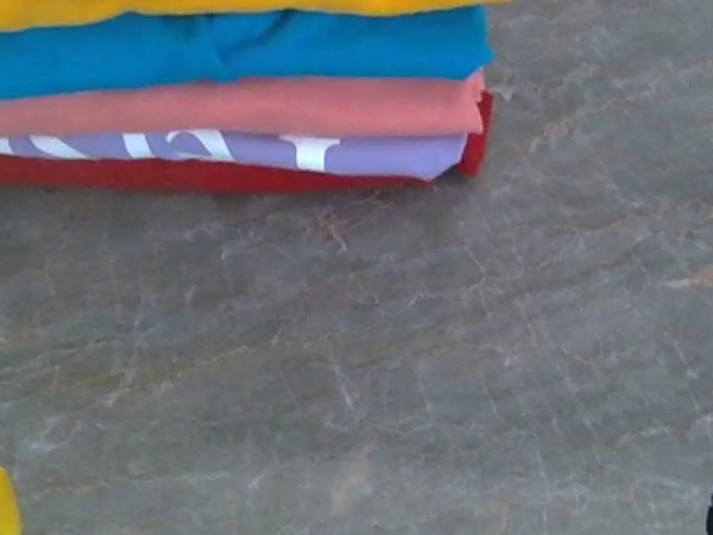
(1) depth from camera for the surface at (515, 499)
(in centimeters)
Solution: 23.9 cm
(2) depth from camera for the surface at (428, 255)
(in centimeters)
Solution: 28.8 cm
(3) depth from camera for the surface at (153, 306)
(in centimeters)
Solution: 28.0 cm
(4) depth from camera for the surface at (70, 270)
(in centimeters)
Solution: 29.0 cm
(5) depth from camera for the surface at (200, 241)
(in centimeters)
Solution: 29.5 cm
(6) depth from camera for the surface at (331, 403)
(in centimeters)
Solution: 25.8 cm
